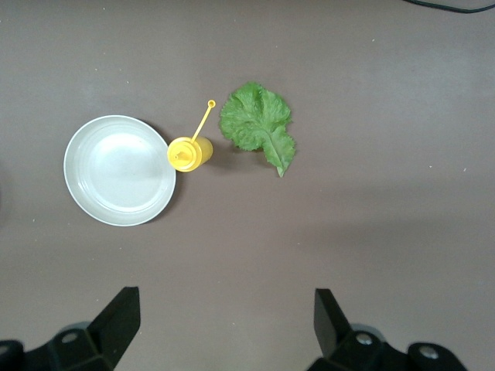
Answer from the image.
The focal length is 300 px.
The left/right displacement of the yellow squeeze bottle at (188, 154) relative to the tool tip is 6.9 cm left.
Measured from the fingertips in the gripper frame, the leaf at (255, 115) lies 2.5 cm right, 14.1 cm up and 37.3 cm forward.
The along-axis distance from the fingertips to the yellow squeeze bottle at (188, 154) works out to 24.8 cm.
